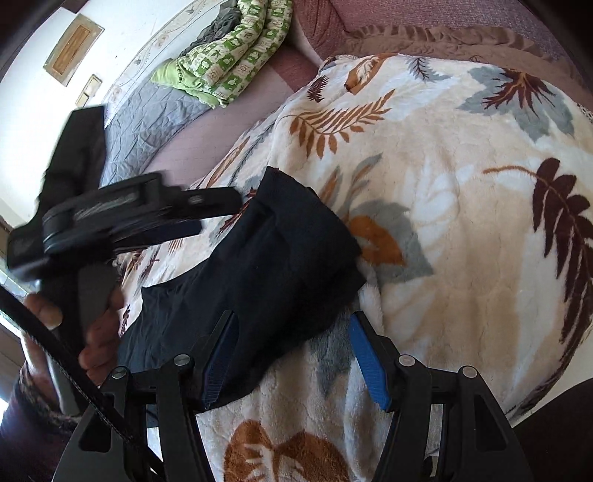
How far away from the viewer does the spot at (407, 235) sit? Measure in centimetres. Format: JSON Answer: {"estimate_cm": 11.9}
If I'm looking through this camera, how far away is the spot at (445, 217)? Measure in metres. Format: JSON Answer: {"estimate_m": 0.106}
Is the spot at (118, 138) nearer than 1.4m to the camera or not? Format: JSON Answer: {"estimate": true}
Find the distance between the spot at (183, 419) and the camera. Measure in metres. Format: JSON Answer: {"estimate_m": 0.046}
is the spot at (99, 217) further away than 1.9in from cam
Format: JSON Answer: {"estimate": true}
